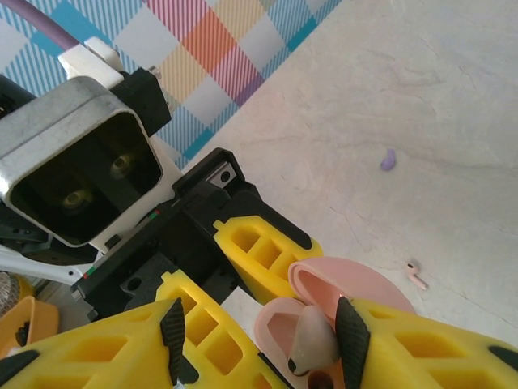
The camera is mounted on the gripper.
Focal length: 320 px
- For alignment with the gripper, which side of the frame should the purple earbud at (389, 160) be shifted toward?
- Left
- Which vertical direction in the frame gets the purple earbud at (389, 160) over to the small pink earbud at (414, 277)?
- Down
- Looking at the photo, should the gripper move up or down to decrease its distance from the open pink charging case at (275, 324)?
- Down
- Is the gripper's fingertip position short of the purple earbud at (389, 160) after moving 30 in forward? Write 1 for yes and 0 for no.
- 0
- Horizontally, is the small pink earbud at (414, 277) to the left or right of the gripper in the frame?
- Right
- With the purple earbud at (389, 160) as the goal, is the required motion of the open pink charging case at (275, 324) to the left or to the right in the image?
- Right
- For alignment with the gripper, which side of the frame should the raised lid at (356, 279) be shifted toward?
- Left
